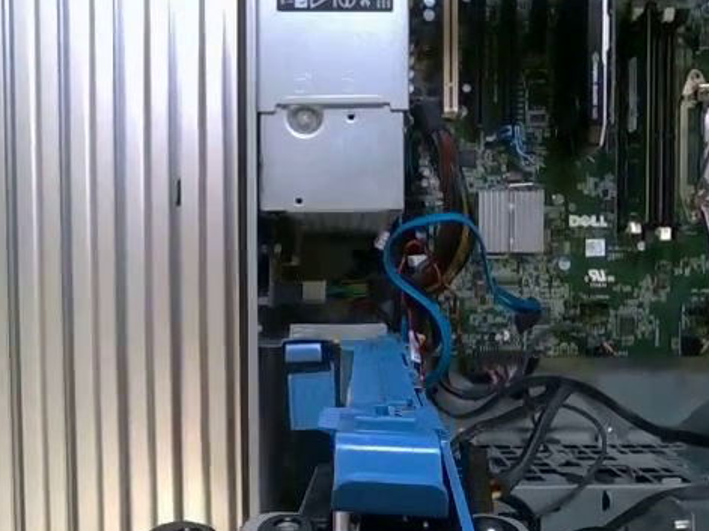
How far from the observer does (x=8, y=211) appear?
0.416 meters

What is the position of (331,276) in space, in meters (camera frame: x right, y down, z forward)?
(-0.015, 0.007, 0.399)

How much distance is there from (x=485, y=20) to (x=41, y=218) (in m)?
0.335

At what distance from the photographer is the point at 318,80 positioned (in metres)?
0.262

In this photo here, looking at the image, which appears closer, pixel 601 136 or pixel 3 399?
pixel 601 136

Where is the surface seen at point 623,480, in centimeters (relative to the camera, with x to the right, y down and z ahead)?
(15.2, 12.2, 33.4)

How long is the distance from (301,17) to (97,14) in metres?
0.237

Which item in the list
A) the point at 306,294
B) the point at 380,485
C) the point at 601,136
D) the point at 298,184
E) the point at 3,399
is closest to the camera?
the point at 380,485

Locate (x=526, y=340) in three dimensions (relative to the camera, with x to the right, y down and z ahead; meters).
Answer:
(0.116, 0.051, 0.407)

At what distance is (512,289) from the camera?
0.408m

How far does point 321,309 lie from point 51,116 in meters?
0.251

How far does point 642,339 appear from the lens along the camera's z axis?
41.2 cm

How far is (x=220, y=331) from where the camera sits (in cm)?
42.4

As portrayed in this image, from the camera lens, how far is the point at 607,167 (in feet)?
1.357

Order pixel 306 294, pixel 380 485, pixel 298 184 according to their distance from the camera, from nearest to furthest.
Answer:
pixel 380 485 < pixel 298 184 < pixel 306 294

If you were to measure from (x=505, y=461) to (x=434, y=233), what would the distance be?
15.0cm

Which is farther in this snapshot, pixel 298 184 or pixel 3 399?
pixel 3 399

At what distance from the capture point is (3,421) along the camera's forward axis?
407mm

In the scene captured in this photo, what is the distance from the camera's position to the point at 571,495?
326 millimetres

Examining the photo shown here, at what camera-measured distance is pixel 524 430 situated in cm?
41.3

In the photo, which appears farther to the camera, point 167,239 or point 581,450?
point 167,239

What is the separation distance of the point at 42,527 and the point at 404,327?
0.302 metres

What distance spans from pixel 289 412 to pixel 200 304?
0.177 m
